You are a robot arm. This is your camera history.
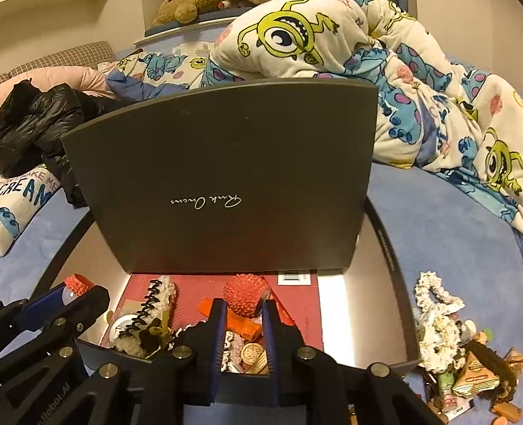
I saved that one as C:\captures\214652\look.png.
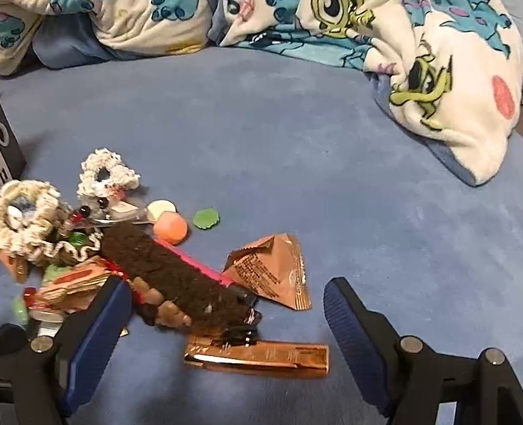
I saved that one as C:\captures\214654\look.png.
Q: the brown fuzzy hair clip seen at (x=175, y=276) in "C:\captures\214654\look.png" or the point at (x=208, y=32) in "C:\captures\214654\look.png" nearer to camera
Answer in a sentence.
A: Out of the brown fuzzy hair clip seen at (x=175, y=276) in "C:\captures\214654\look.png" and the point at (x=208, y=32) in "C:\captures\214654\look.png", closest to the camera is the brown fuzzy hair clip seen at (x=175, y=276) in "C:\captures\214654\look.png".
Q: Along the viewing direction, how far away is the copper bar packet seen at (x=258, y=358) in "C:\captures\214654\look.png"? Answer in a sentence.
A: The copper bar packet seen at (x=258, y=358) in "C:\captures\214654\look.png" has a depth from the camera of 16.0 cm.
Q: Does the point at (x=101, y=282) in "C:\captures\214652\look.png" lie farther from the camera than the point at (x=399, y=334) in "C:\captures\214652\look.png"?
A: Yes.
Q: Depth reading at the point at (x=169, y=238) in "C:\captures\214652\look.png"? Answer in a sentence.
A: The point at (x=169, y=238) in "C:\captures\214652\look.png" sits 25.7 cm from the camera.
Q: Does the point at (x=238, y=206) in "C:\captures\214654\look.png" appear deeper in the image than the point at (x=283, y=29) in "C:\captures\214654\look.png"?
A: No.
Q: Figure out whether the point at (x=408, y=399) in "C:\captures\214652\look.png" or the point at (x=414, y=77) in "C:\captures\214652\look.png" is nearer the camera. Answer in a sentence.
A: Comparing how far the point at (x=414, y=77) in "C:\captures\214652\look.png" and the point at (x=408, y=399) in "C:\captures\214652\look.png" are from the camera, the nearer is the point at (x=408, y=399) in "C:\captures\214652\look.png".
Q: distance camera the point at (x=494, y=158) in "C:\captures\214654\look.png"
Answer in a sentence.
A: Along the camera's viewing axis, the point at (x=494, y=158) in "C:\captures\214654\look.png" is 26.0 cm out.
